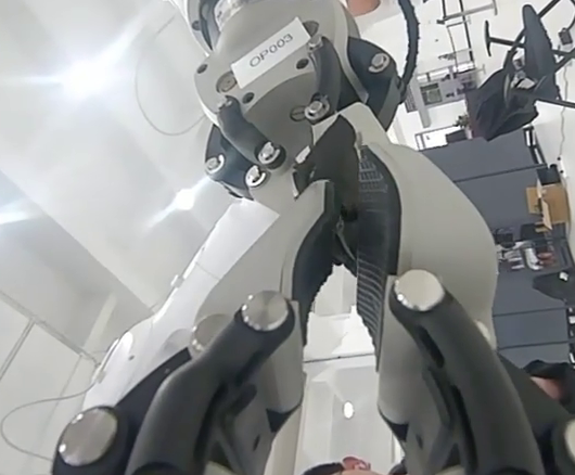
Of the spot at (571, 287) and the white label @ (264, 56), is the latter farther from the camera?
no
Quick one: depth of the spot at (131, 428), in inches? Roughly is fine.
approx. 3 in
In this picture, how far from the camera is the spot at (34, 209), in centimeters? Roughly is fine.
approx. 471 cm
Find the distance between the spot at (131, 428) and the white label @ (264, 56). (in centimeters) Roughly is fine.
approx. 15 cm
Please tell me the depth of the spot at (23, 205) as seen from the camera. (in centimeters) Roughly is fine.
approx. 463 cm
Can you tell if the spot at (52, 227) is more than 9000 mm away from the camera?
no
